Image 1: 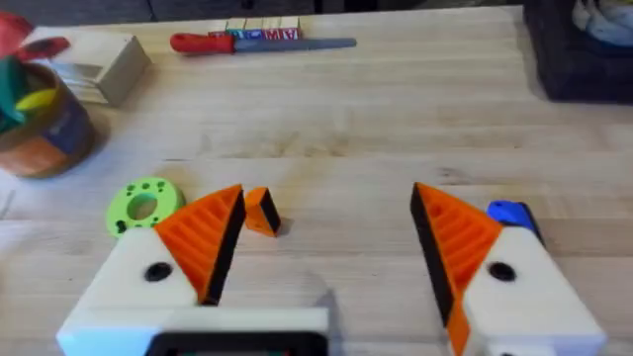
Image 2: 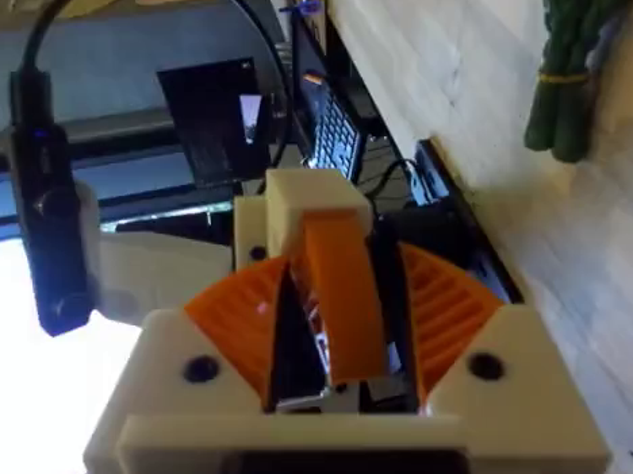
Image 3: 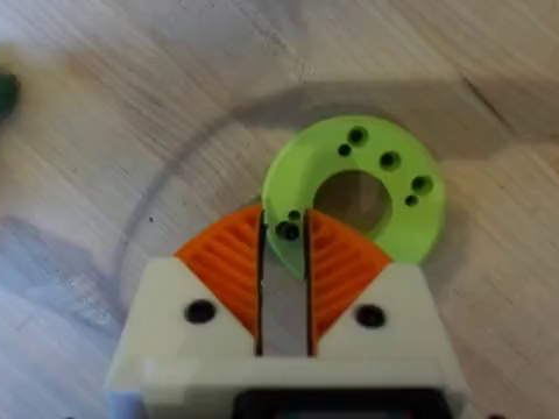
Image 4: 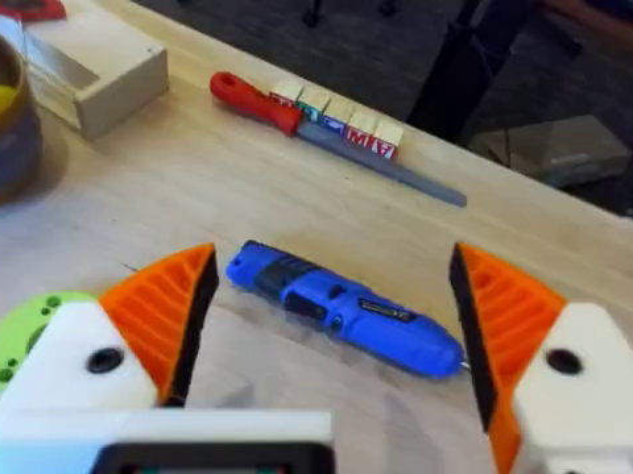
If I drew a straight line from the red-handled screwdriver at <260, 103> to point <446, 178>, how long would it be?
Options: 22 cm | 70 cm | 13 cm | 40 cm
22 cm
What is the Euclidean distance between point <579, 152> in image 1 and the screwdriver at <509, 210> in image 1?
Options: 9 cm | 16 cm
16 cm
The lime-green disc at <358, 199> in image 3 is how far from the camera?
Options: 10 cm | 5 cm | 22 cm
22 cm
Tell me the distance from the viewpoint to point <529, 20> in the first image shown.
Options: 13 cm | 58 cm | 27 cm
58 cm
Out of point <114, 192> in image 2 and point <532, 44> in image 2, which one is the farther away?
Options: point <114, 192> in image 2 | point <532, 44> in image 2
point <114, 192> in image 2
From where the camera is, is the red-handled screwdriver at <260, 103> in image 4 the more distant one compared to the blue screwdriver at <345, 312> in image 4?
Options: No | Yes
Yes
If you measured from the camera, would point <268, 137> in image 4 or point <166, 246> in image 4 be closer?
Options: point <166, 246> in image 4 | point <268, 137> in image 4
point <166, 246> in image 4
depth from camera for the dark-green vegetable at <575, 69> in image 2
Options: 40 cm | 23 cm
23 cm
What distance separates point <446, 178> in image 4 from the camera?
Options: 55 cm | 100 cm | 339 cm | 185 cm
55 cm
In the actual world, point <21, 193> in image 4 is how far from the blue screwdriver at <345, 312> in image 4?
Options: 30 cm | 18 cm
30 cm
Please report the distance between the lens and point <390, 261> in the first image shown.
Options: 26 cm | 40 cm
40 cm
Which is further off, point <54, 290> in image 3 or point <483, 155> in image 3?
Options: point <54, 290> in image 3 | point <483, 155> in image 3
point <54, 290> in image 3
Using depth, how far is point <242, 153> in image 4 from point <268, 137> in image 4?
4 cm
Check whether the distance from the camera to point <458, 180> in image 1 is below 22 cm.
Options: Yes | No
No
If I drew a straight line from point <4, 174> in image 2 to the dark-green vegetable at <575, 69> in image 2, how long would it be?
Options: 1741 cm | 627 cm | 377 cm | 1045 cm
377 cm
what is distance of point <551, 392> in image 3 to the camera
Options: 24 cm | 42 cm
24 cm
